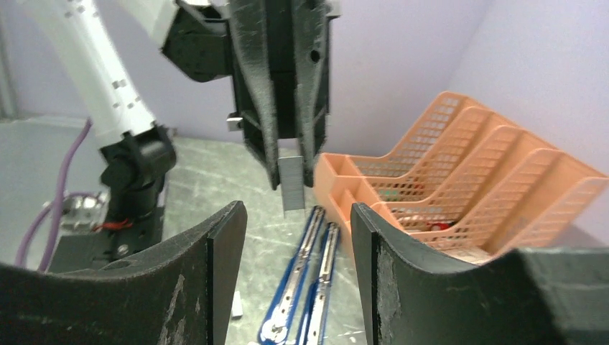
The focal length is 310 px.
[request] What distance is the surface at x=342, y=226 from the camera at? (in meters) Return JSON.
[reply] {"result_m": 0.581}
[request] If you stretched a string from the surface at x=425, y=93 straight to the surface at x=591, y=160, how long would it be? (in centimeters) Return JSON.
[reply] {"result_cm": 42.8}
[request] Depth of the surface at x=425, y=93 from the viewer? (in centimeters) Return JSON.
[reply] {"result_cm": 89.5}
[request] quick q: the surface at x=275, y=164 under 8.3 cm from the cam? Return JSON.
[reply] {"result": false}
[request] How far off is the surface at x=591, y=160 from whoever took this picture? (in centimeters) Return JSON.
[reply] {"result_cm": 56.8}
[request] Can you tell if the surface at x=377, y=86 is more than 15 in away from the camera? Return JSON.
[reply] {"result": true}
